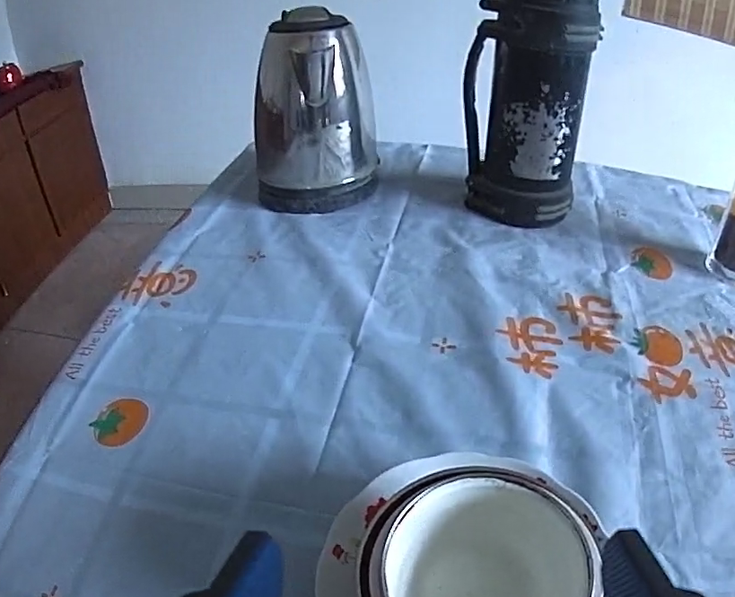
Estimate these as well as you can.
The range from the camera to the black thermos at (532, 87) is 54.2 cm.
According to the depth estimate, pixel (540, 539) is 26.5 cm from the camera.
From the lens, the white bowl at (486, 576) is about 27.7 cm away.
